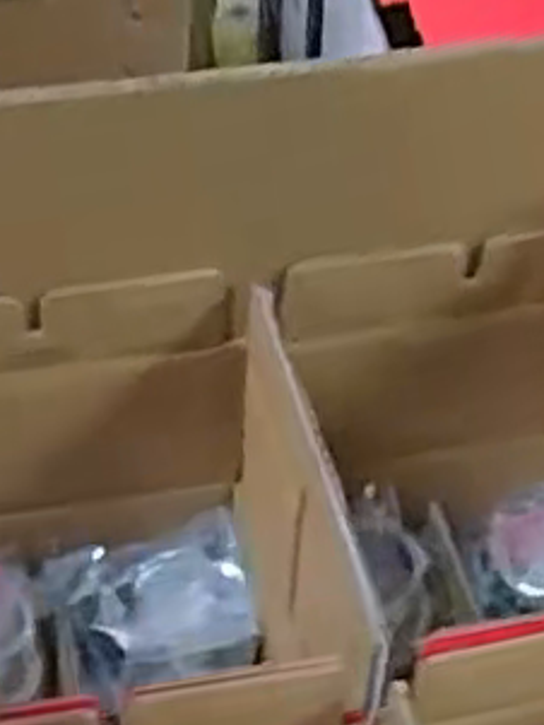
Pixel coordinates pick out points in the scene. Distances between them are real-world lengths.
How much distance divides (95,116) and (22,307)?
0.087 meters

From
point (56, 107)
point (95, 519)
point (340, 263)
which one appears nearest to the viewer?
point (56, 107)

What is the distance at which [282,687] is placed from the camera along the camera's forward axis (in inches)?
17.36

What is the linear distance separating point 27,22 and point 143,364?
147 mm

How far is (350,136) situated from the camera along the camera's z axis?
52.3 centimetres

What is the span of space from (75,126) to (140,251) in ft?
0.204

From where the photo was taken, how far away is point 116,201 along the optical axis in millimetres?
520

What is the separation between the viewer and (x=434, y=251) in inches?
22.36

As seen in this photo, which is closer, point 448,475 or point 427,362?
point 427,362

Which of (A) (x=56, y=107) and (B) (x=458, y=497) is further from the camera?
(B) (x=458, y=497)

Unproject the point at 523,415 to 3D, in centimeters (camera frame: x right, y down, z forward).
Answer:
(11.2, 2.5, 65.5)

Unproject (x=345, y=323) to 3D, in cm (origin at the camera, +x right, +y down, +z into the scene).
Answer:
(2.9, -1.5, 58.3)

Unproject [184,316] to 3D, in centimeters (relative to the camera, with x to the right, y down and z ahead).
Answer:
(-3.5, -1.8, 56.3)

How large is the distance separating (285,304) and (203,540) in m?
0.130

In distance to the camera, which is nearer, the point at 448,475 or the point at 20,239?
the point at 20,239

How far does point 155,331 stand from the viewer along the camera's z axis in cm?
56.5

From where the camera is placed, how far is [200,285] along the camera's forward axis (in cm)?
55.4

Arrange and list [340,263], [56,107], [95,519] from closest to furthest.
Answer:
1. [56,107]
2. [340,263]
3. [95,519]

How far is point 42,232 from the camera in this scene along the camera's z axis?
52.2 centimetres

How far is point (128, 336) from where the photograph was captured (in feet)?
1.850

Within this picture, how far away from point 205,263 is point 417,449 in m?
0.164

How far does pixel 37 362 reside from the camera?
0.563m
